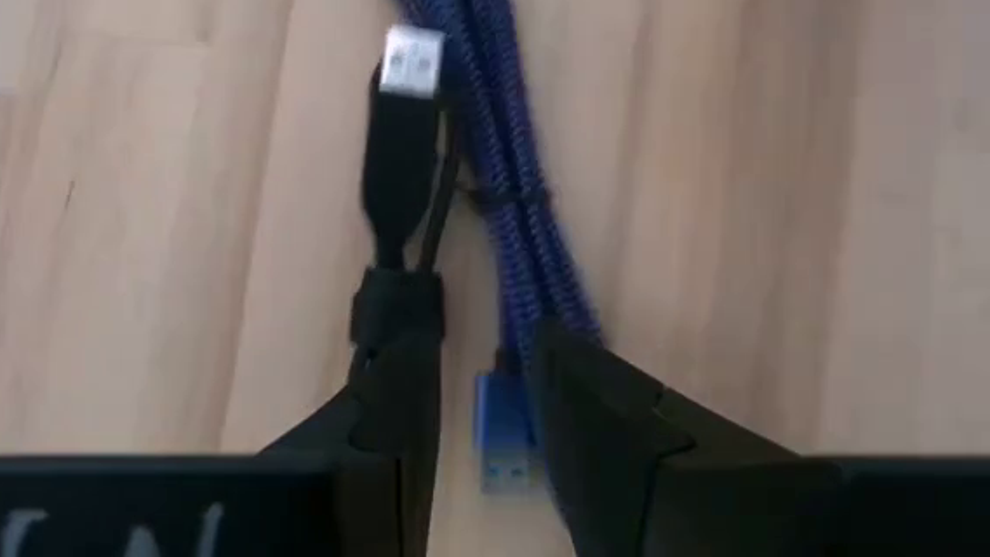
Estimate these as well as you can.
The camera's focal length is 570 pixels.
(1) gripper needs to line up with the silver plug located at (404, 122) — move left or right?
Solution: left
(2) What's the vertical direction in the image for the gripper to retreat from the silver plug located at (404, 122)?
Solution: down
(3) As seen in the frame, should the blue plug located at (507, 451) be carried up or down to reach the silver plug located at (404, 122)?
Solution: up
